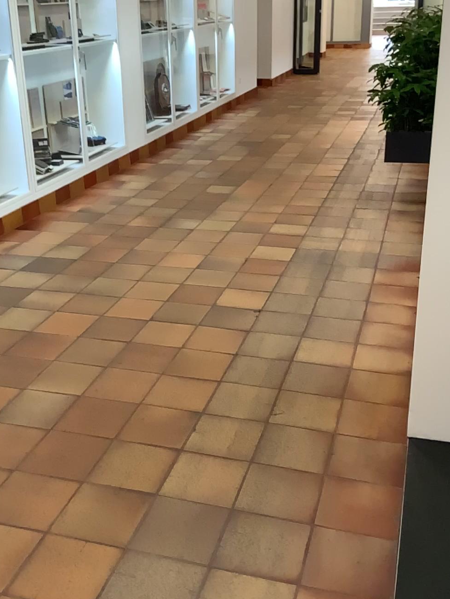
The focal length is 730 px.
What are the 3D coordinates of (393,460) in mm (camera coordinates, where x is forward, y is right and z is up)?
(2501, 562, -540)

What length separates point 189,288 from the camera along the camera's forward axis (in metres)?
3.89

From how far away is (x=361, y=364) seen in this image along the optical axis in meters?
3.11

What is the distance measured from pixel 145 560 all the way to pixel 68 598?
232 millimetres

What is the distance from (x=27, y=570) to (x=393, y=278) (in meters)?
2.58

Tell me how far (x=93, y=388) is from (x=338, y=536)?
120 cm

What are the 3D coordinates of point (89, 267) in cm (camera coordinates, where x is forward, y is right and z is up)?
(420, -78, 18)

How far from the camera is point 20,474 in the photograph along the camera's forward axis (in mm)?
2425

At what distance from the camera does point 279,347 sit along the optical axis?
3.26 meters

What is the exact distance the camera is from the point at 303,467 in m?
2.46

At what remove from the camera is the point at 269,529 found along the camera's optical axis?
2.19 meters

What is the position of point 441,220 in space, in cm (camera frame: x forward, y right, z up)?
(230, 68, 25)

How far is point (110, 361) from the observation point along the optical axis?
10.3 feet

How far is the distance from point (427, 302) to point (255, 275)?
171cm

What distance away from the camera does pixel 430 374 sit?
2.53 metres

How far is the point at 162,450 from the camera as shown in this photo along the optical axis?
101 inches
